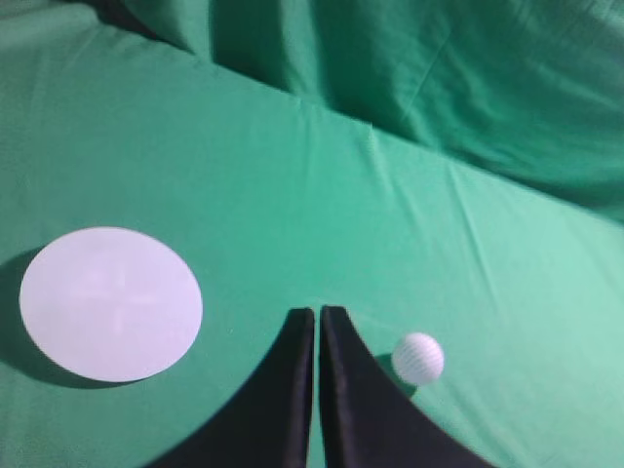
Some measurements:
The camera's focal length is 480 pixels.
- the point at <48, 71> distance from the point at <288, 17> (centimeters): 29.9
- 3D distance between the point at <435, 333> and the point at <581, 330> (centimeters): 21.9
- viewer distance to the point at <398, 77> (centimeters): 68.9
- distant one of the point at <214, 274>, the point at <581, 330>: point at <581, 330>
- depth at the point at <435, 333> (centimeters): 44.6
